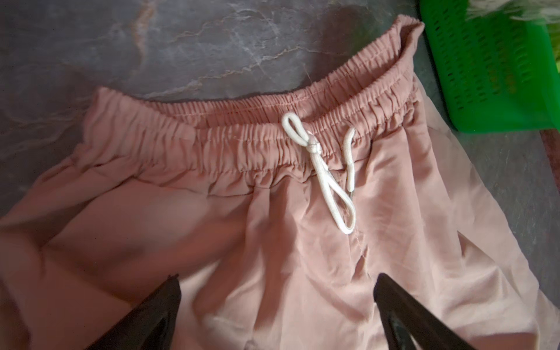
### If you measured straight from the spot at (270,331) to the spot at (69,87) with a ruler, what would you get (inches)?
6.8 in

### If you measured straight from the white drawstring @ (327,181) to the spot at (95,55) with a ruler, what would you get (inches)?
6.4 in

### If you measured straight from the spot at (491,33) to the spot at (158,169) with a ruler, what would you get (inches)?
13.5 in

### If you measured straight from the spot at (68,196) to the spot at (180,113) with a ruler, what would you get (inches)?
2.8 in

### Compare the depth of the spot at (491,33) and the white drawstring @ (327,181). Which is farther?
The spot at (491,33)

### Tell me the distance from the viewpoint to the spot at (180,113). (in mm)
132 mm

